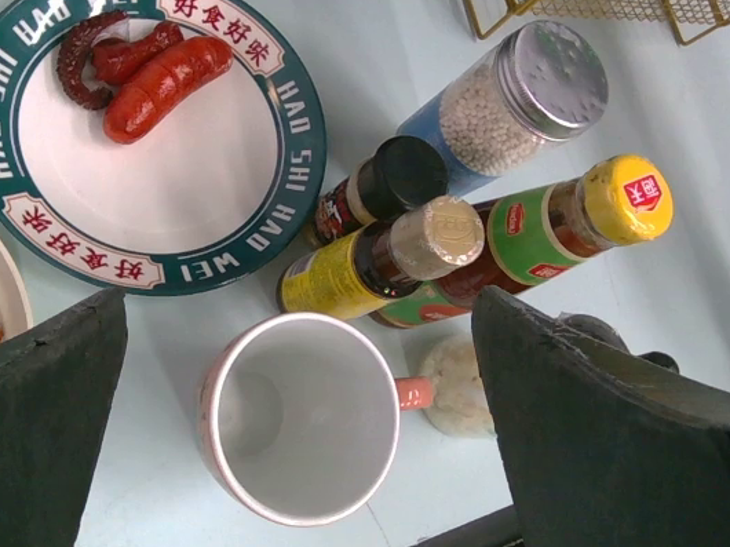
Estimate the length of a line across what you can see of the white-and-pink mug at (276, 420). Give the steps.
Physical size ≈ 8.3 cm
Edge pixels: (200, 420), (400, 420)
Size in the image = 400 - 200 = 200 px
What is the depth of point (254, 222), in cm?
34.8
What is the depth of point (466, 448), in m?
0.370
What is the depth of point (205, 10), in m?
0.370
